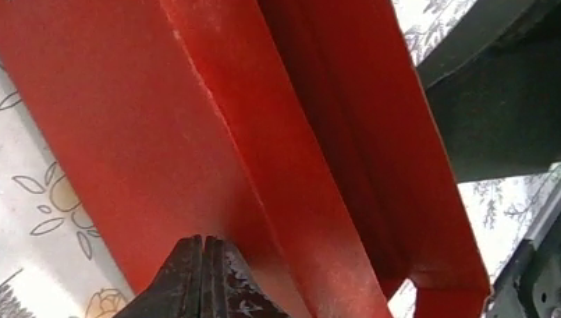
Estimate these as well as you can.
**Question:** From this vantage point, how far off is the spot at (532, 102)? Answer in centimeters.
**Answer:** Roughly 15.5 centimeters from the viewpoint.

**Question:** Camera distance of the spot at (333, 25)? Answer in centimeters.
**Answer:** Its depth is about 14.6 centimeters.

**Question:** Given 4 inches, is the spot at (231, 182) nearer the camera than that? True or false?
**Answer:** false

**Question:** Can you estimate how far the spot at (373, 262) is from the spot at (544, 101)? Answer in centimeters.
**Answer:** Somewhere around 6.2 centimeters.

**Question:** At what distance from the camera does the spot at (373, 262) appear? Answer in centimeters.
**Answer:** About 17.6 centimeters.

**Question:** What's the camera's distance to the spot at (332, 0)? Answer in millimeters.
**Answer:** I'd say 144 millimeters.

